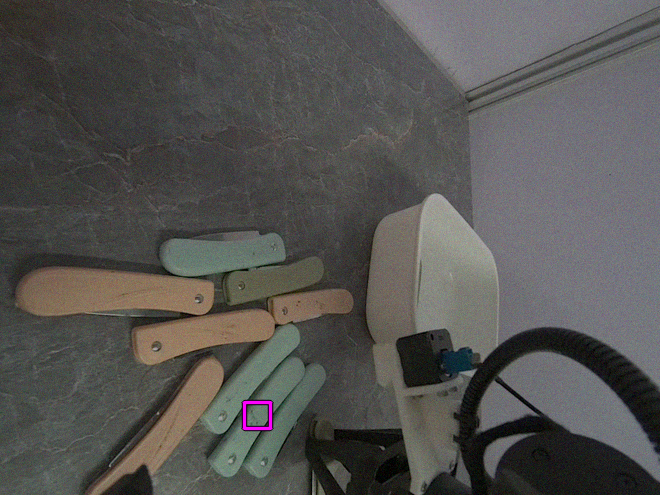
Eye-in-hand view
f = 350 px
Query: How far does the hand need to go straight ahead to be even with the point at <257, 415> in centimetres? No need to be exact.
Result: 12
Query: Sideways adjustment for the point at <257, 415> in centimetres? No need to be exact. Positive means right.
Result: -4
